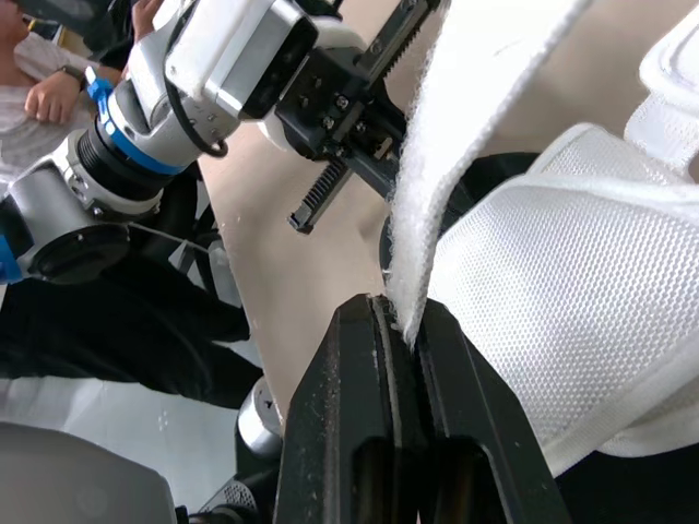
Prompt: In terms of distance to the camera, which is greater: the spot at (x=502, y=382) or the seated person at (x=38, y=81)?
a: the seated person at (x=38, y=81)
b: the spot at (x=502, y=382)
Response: a

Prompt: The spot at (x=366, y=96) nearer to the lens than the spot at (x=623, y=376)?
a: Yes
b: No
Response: b

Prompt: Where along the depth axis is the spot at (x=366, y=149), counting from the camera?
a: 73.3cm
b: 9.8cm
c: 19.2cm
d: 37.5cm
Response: c

